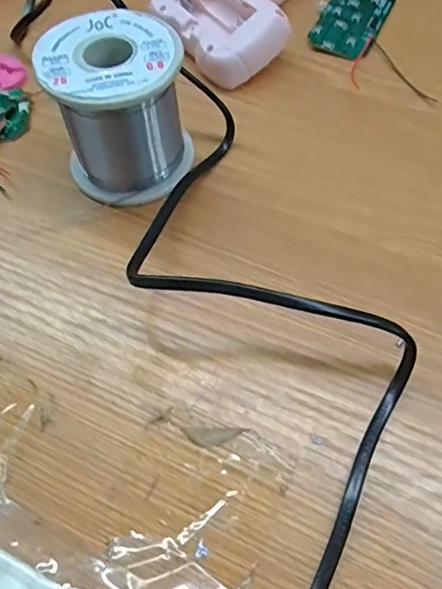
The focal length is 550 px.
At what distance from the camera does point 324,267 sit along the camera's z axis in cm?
24.6

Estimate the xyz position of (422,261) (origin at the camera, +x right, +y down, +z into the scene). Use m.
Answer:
(0.091, -0.015, 0.247)

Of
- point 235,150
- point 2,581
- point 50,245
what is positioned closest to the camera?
point 2,581

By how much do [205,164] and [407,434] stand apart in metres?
0.158

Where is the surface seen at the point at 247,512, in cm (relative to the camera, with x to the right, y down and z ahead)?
(0.9, 7.7, 19.7)

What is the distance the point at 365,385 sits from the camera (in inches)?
8.59

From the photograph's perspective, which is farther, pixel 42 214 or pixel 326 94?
pixel 326 94

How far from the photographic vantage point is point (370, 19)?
1.105ft

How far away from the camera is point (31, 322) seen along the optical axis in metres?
0.240

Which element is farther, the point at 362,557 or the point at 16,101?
the point at 16,101

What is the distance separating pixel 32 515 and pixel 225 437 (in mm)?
73

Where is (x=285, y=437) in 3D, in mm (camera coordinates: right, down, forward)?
(24, 54, 210)

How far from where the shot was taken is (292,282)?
241 millimetres

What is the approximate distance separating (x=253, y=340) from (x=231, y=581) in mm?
89

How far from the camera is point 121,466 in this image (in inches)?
8.12

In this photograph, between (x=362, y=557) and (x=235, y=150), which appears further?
(x=235, y=150)

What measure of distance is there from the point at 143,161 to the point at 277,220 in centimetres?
7.0

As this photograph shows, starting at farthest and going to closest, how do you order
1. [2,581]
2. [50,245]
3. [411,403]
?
[50,245] → [411,403] → [2,581]

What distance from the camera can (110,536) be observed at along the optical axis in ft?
0.638

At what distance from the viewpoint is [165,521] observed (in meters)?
0.197

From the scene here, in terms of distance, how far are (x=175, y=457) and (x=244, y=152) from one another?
0.159m

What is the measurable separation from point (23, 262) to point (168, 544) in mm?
141

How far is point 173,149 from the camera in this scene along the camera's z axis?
273 millimetres
